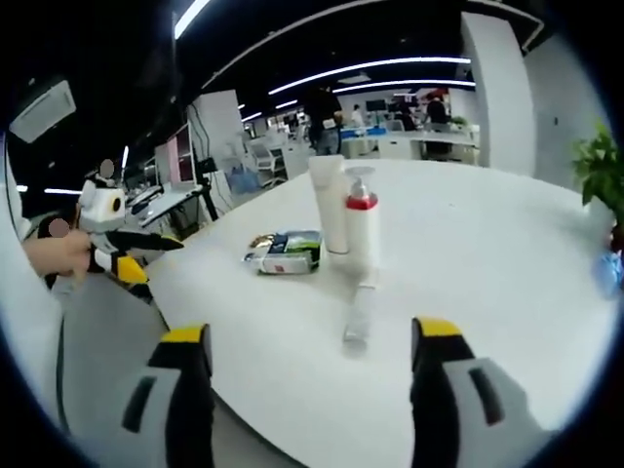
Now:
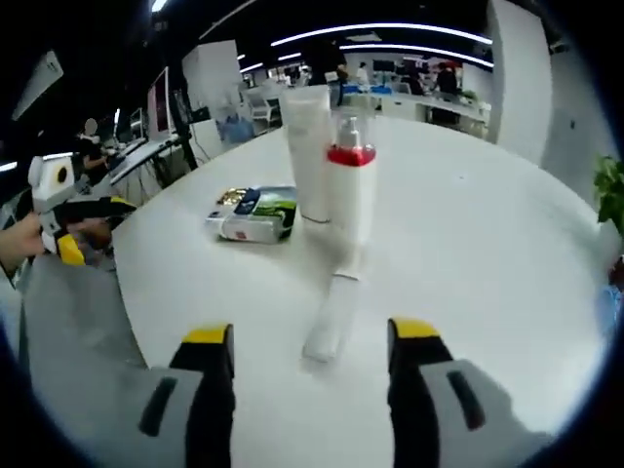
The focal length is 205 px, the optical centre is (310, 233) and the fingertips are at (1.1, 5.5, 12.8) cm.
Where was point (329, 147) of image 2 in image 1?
[345, 198]
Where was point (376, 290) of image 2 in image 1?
[390, 300]
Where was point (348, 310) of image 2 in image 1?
[370, 319]
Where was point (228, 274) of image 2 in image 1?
[273, 298]
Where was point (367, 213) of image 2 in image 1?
[376, 242]
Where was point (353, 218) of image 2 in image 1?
[367, 249]
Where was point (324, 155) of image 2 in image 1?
[342, 204]
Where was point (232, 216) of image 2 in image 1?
[269, 255]
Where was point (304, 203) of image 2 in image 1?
[329, 240]
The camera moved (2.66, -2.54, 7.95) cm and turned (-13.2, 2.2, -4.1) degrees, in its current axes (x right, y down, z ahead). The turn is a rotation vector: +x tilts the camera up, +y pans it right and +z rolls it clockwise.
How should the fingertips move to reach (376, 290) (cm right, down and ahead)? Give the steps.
Match in image 1: (390, 300)
Lens distortion: too large to triangulate
Depth by eye ~ 20.0 cm
Right of the camera ~ 6.9 cm
Down from the camera ~ 5.9 cm
From the fingertips = (right, down, depth) - fingertips = (6.9, 5.9, 20.0) - (1.1, 5.5, 12.8) = (5.8, 0.4, 7.2) cm
Between the fingers? no
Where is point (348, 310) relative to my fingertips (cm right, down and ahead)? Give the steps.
Match in image 1: (370, 319)
Lens distortion: too large to triangulate
Depth by eye ~ 16.2 cm
Right of the camera ~ 3.2 cm
Down from the camera ~ 6.4 cm
From the fingertips = (right, down, depth) - fingertips = (3.2, 6.4, 16.2) - (1.1, 5.5, 12.8) = (2.1, 0.9, 3.4) cm
Between the fingers? no
